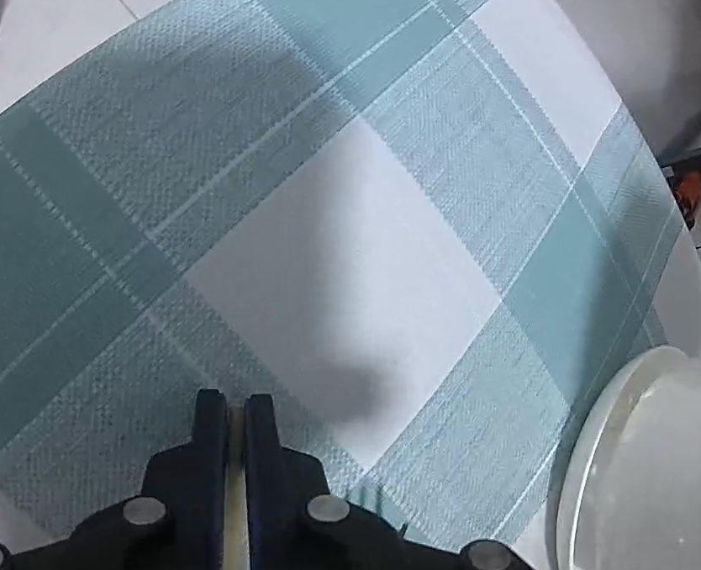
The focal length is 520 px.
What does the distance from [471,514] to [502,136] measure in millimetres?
117

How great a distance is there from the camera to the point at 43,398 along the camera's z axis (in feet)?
0.312

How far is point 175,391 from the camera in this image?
0.109 metres

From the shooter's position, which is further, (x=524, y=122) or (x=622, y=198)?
(x=622, y=198)

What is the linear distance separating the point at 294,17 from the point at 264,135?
4.0 cm

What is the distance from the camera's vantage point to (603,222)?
0.180 m

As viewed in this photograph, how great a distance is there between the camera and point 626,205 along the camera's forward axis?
0.623 feet

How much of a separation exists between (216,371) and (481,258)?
0.081 metres

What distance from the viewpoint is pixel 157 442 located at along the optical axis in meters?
0.106

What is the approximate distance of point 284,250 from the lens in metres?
0.123

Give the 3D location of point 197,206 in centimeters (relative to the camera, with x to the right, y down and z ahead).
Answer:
(-3.5, -1.8, 11.5)

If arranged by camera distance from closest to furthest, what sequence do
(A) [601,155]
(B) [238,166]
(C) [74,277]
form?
(C) [74,277], (B) [238,166], (A) [601,155]

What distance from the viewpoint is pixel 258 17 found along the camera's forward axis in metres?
0.128

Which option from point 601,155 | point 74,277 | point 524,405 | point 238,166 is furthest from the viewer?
point 601,155

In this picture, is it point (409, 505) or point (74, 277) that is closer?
point (74, 277)

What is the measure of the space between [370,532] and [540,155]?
0.138 m

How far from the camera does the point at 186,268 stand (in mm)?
113

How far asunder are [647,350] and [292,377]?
15.7 cm

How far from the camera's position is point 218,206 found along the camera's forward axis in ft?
0.386

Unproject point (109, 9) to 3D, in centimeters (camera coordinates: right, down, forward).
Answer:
(-27.3, -33.9, 51.4)

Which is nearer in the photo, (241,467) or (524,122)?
(241,467)

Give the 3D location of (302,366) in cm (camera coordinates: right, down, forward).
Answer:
(-1.1, 1.9, 12.1)

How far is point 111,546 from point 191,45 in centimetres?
11.5
